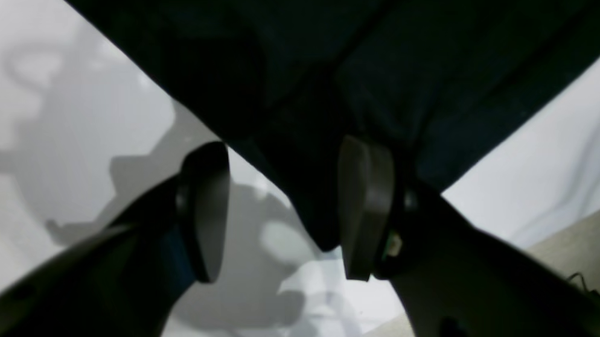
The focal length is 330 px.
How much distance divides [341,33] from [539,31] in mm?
90

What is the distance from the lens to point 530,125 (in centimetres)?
17.0

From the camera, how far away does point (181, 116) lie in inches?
6.02

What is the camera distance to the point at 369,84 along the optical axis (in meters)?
0.145

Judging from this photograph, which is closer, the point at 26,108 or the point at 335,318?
the point at 26,108

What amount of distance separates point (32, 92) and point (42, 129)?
17mm

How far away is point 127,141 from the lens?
15.6cm

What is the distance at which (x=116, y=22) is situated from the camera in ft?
0.443

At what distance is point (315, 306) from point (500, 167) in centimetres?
13.6

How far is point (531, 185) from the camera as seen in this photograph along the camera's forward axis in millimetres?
186

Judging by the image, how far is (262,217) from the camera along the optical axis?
17.7 centimetres

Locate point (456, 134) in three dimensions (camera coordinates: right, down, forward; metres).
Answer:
(0.076, -0.016, 0.163)

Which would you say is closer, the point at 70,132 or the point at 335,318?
the point at 70,132

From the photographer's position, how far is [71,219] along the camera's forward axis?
16.9 centimetres

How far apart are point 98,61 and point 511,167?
0.685 feet

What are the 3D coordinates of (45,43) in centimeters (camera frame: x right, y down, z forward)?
(-10.6, -5.2, 13.6)

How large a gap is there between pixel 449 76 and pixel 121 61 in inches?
5.75

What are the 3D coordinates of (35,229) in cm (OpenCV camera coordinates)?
(-14.2, 3.3, 16.9)

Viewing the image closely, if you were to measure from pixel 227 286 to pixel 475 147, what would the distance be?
159 millimetres

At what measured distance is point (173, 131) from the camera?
156 mm

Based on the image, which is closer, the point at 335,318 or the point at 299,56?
the point at 299,56
